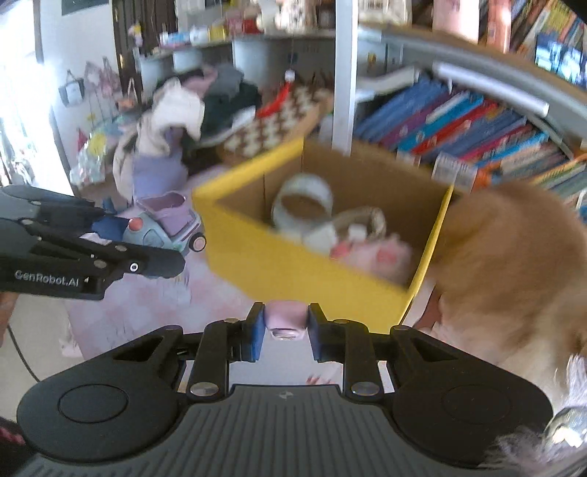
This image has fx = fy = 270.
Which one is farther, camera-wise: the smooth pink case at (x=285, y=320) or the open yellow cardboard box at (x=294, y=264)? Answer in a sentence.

The more distant is the open yellow cardboard box.

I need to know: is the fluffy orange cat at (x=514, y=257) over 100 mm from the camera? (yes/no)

yes

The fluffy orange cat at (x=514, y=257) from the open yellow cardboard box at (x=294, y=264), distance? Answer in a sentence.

I get 248 mm.

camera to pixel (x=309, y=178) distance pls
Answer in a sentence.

I'd say 369 mm.

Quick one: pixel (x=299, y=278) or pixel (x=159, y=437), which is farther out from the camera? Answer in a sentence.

Pixel (x=299, y=278) is deeper.

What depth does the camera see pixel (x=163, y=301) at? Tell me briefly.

Close to 315 mm.

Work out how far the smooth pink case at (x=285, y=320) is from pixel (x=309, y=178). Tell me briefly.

Looks like 270 mm.

